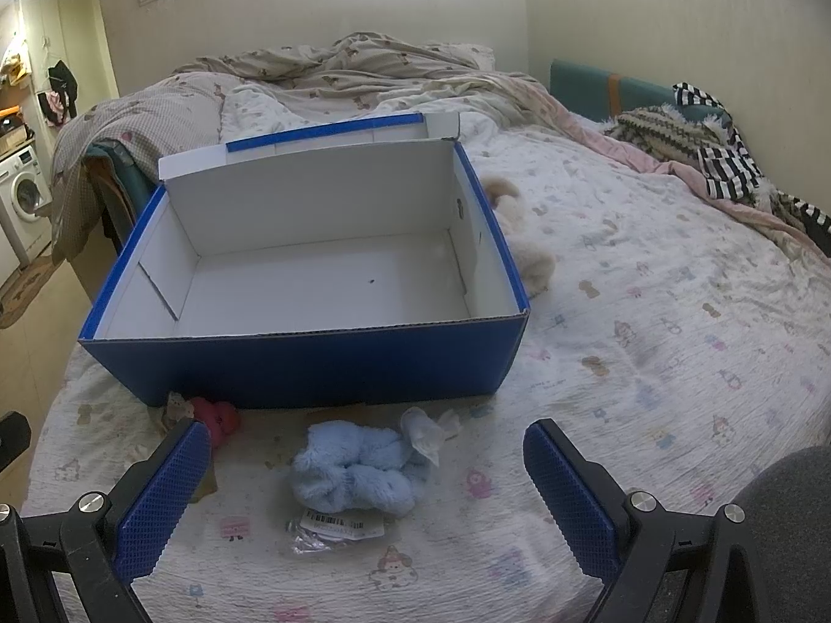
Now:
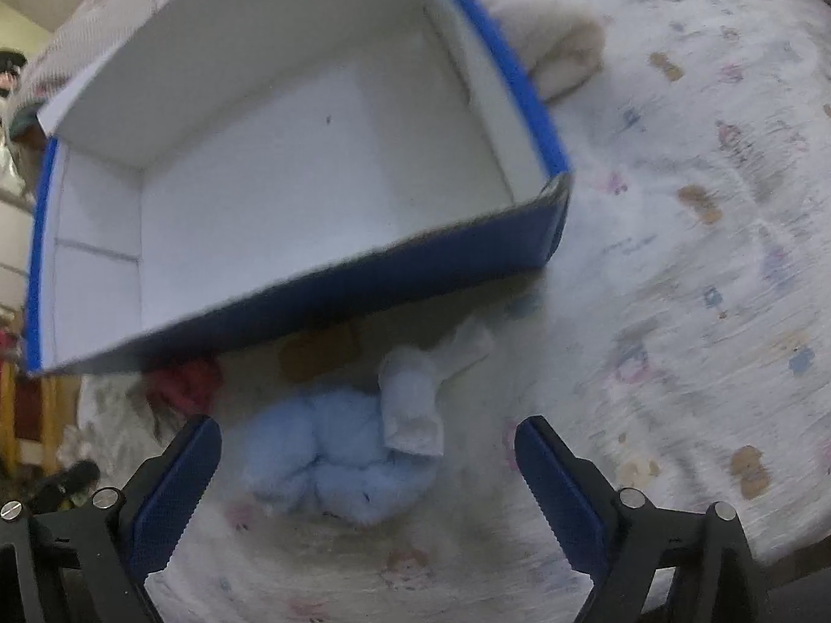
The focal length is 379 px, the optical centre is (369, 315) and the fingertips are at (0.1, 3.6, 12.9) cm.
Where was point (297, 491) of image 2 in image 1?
[339, 477]
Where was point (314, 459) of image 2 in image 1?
[355, 457]
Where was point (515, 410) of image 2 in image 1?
[475, 463]
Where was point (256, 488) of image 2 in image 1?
[316, 462]
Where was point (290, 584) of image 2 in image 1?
[279, 589]
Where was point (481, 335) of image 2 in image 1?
[456, 420]
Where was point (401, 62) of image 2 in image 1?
[427, 259]
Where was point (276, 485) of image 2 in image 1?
[330, 465]
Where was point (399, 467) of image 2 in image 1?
[407, 477]
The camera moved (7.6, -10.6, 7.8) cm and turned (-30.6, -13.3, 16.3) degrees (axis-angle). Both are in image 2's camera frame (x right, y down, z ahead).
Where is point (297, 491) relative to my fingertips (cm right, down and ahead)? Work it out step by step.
Match in image 1: (339, 477)
Lens distortion: noticeable, but triangulation still works here
Corrected for the turn = (339, 477) rotated by (30.6, 13.3, -16.3) degrees = (443, 257)
Disparity in y = 257 - 491 = -234 px
Pixels from centre = 257 - 315 = -58 px
Depth = (focal length * move down - pixels from centre * move ahead) / disparity = (379 * (-10.6) - (-58) * 7.8) / (-234) = (-4017.4 - (-452.4)) / (-234) = -3565 / (-234) = 15.2 cm
Right of the camera: about -3.2 cm
Down from the camera: about 7.7 cm
From the fingertips = (right, down, depth) - fingertips = (-3.2, 7.7, 15.2) - (0.1, 3.6, 12.9) = (-3.3, 4.1, 2.3) cm
Between the fingers? no
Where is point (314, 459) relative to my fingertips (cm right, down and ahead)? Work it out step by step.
Match in image 1: (355, 457)
Lens distortion: small
Corrected for the turn = (355, 457) rotated by (30.6, 13.3, -16.3) degrees = (454, 236)
Disparity in y = 236 - 459 = -223 px
Pixels from centre = 236 - 315 = -79 px
Depth = (focal length * move down - pixels from centre * move ahead) / disparity = (379 * (-10.6) - (-79) * 7.8) / (-223) = (-4017.4 - (-616.2)) / (-223) = -3401.2 / (-223) = 15.3 cm
Right of the camera: about -2.4 cm
Down from the camera: about 6.1 cm
From the fingertips = (right, down, depth) - fingertips = (-2.4, 6.1, 15.3) - (0.1, 3.6, 12.9) = (-2.5, 2.5, 2.4) cm
Between the fingers? no
